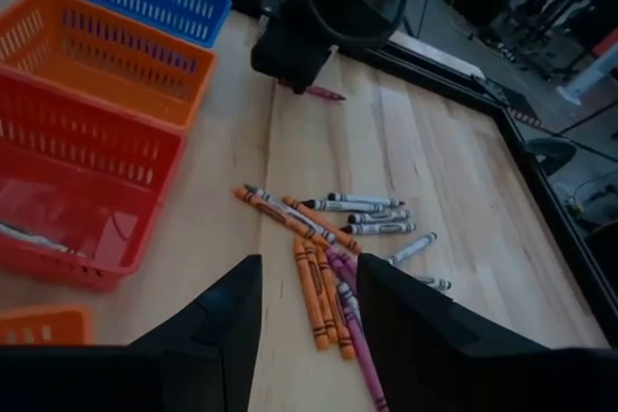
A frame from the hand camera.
> If the image were cropped to keep only x < width / 2, would the red basket at (24,152) be cut out?
no
> Would moving the gripper left in the camera's view bring it closer to the slim paper-wrapped grey crayon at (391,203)?
no
